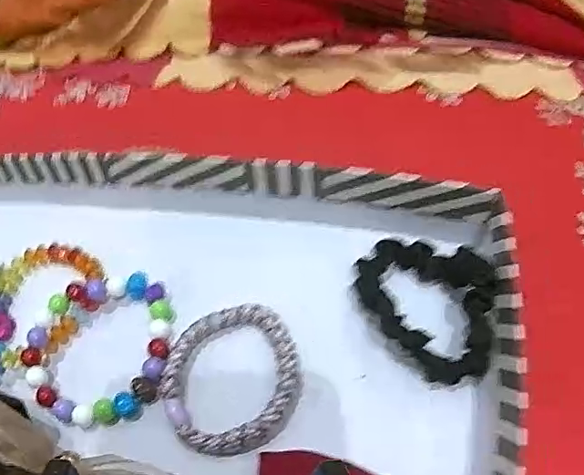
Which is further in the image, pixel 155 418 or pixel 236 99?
pixel 236 99

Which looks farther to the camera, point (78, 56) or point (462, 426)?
point (78, 56)

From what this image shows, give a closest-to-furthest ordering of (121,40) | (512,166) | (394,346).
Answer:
(394,346) → (512,166) → (121,40)

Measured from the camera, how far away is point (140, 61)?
37.1 cm

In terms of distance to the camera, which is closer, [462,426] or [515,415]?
[515,415]

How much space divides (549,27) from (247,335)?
0.312m

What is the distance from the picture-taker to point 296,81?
1.115 ft

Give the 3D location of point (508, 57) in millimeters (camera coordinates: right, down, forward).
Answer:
(150, -125, 351)

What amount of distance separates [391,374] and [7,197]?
225 millimetres

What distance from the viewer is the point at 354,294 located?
239 mm

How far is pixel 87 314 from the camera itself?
0.792ft

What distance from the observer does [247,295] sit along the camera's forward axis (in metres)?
0.243

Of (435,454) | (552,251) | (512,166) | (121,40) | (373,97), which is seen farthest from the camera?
(121,40)

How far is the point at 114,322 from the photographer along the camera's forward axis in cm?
23.8

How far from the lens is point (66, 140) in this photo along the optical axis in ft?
1.077

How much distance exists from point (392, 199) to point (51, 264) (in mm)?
166

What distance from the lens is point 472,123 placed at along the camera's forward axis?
0.315 m

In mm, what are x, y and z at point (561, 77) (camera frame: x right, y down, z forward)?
(185, -113, 342)

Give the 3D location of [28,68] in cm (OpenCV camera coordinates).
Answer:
(-19.7, -14.0, 39.3)

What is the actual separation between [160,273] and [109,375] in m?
0.054

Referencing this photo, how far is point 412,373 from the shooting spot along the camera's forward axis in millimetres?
216

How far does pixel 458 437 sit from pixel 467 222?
0.304ft

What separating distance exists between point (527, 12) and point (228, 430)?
35.0 centimetres
